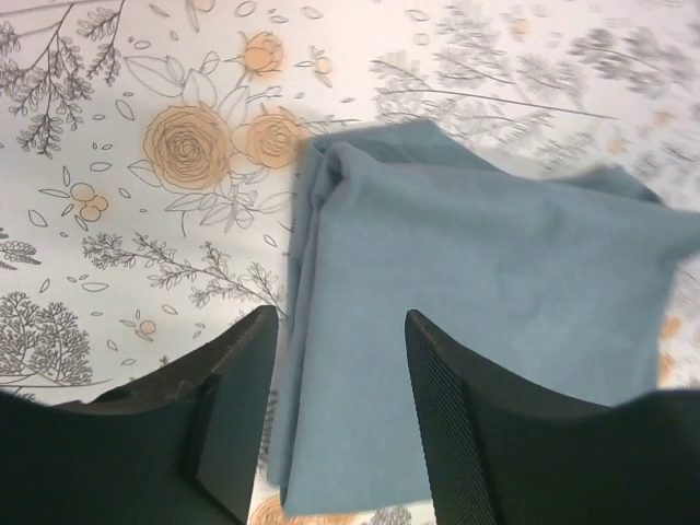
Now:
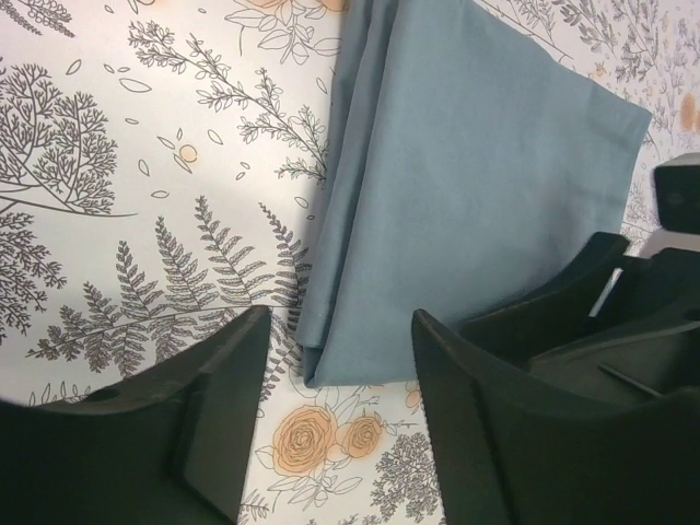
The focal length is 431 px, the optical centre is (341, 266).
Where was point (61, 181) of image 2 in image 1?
[50, 367]
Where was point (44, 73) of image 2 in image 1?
[24, 296]
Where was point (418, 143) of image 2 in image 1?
[362, 296]
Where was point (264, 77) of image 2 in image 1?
[209, 249]
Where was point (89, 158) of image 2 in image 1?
[68, 347]
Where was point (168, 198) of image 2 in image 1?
[136, 363]
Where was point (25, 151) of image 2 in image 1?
[21, 352]
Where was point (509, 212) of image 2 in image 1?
[488, 329]
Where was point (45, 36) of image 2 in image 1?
[19, 270]
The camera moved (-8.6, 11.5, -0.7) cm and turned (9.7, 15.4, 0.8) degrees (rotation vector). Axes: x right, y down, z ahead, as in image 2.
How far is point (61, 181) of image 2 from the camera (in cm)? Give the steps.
In image 1: (50, 367)
Lens distortion: small
Corrected for the turn = (50, 367) rotated by (-9.7, -15.4, -0.8) degrees = (-192, 498)
Parallax in y = 498 - 181 = 317 px
Pixels from centre = 498 - 266 = 232 px
Depth = (focal length · move down - pixels from centre · move ahead) / parallax = (431 · 11.5 - 232 · (-0.7)) / 317 = (4956.5 - (-162.4)) / 317 = 5118.9 / 317 = 16.1 cm
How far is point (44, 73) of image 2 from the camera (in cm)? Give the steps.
In image 1: (24, 296)
Lens distortion: small
Corrected for the turn = (24, 296) rotated by (-9.7, -15.4, -0.8) degrees = (-221, 400)
Parallax in y = 400 - 73 = 327 px
Pixels from centre = 400 - 266 = 134 px
Depth = (focal length · move down - pixels from centre · move ahead) / parallax = (431 · 11.5 - 134 · (-0.7)) / 327 = (4956.5 - (-93.8)) / 327 = 5050.3 / 327 = 15.4 cm
